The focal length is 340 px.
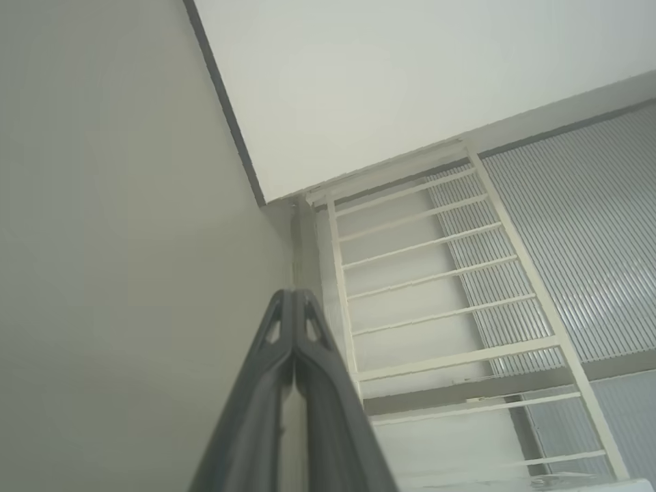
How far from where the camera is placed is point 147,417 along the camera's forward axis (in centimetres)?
60.7

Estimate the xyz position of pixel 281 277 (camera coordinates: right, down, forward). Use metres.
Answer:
(-0.177, 0.125, 1.273)

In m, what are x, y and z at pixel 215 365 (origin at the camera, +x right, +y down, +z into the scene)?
(-0.281, 0.302, 0.814)

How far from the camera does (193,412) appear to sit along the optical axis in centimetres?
70.6

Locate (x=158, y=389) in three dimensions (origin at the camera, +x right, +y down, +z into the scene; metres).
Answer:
(-0.344, 0.293, 0.648)

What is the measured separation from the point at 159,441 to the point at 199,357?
0.195 metres

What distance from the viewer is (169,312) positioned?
73.6 centimetres

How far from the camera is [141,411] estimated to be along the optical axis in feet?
1.971

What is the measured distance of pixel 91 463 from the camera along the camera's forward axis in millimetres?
487

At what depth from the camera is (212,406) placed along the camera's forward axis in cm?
75.6

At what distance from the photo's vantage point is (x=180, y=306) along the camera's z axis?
2.541ft

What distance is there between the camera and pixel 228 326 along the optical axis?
90.3 cm

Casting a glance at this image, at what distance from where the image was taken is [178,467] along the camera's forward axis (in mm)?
633
